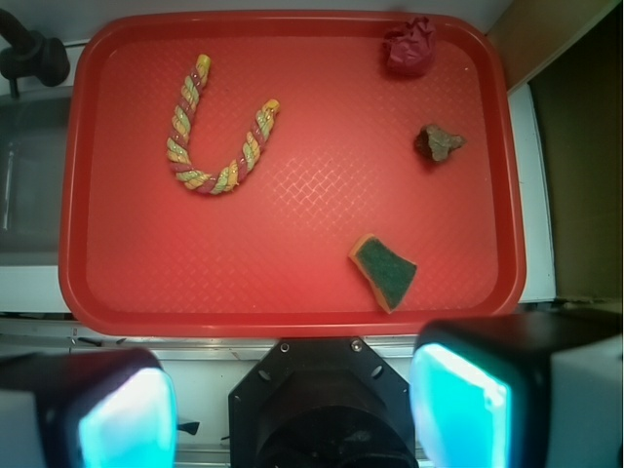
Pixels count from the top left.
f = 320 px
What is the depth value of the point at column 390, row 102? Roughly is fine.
Roughly 31 cm.

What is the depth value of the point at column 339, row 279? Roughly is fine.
Roughly 29 cm.

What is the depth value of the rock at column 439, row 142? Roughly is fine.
Roughly 28 cm.

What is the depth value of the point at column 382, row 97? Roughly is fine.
Roughly 31 cm.

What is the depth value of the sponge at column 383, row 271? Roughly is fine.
Roughly 26 cm.

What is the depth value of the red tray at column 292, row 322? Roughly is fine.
Roughly 28 cm.

